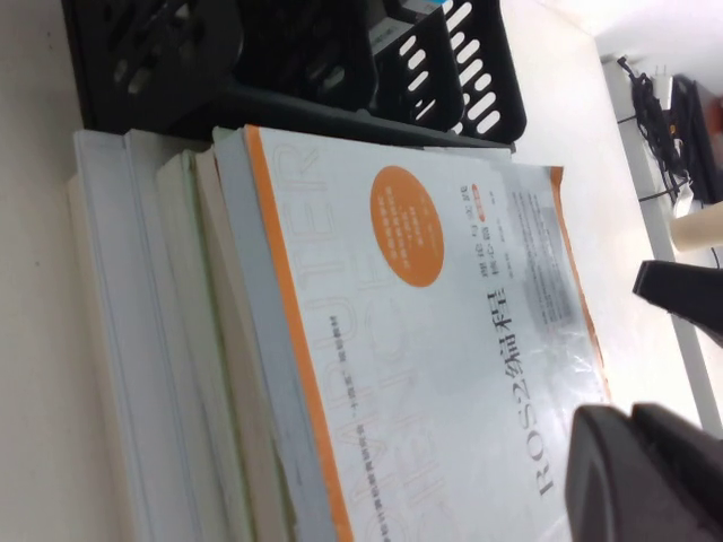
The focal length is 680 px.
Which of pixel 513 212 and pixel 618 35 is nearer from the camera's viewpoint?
pixel 513 212

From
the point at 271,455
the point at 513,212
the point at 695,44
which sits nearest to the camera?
the point at 271,455

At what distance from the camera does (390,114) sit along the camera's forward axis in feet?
1.466

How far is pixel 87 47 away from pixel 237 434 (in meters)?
0.198

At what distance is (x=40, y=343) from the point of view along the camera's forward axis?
27.9 centimetres

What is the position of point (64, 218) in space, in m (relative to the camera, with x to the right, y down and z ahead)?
(-0.129, -0.027, 0.303)

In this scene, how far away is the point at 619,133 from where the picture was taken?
1063 millimetres

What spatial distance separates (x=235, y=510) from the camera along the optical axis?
25.1 cm

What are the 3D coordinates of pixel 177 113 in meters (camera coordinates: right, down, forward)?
(-0.072, -0.067, 0.275)

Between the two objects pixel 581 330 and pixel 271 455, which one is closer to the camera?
pixel 271 455

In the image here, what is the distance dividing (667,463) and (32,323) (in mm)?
255

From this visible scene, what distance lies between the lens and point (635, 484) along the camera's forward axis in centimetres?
8.4

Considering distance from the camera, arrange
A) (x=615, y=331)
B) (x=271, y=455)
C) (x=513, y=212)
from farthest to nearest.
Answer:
1. (x=615, y=331)
2. (x=513, y=212)
3. (x=271, y=455)

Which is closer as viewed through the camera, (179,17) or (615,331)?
(179,17)

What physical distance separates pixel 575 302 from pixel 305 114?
0.208m

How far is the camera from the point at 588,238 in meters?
0.825

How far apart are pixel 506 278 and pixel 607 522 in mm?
264

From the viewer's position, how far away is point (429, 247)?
30.0 centimetres

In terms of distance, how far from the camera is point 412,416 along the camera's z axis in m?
0.256

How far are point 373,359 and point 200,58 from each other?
5.27 inches

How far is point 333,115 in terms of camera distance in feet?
0.997

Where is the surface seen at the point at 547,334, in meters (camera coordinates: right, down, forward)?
(0.101, 0.029, 0.363)

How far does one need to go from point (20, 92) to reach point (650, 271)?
34.4 cm
